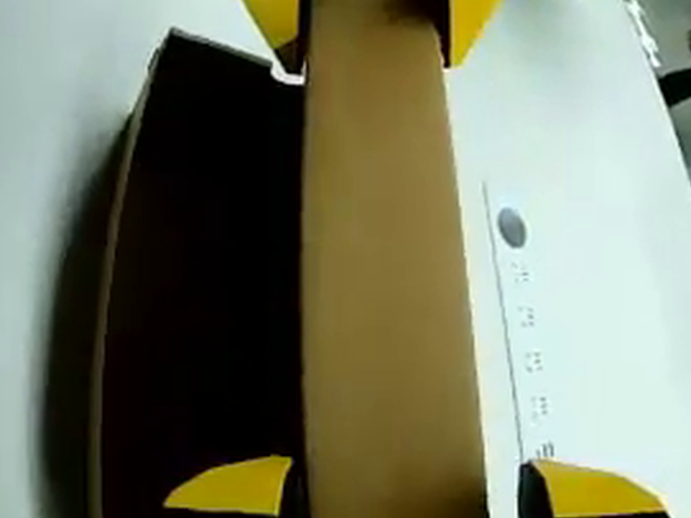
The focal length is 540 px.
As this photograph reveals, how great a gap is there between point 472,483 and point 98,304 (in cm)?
25.2

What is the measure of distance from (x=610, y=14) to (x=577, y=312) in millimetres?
734

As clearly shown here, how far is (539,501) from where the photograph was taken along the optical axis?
89 mm

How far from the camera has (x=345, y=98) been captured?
0.147 meters

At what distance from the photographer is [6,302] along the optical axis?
0.262 meters

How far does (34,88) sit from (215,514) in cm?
32.0

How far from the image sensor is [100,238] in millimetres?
303

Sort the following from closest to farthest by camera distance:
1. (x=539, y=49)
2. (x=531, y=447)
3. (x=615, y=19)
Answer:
(x=531, y=447) → (x=539, y=49) → (x=615, y=19)

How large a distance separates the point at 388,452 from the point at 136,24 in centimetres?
36.1

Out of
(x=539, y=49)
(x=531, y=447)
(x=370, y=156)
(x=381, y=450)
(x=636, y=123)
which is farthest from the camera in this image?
(x=636, y=123)

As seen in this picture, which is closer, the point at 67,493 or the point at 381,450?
the point at 381,450

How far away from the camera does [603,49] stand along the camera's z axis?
80.8 cm

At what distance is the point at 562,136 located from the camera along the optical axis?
2.054ft

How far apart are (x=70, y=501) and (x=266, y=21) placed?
0.864 ft

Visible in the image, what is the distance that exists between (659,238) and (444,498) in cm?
75.3

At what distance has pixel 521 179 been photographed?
54.6 cm

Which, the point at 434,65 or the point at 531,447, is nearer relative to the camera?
the point at 434,65

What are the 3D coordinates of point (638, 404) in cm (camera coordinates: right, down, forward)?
(34.5, 18.0, 55.7)

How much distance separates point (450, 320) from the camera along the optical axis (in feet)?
0.407

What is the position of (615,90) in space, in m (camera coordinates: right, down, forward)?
(0.446, -0.276, 0.779)

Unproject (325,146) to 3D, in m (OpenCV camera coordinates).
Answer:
(-0.006, -0.030, 0.141)

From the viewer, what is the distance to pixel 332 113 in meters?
0.145
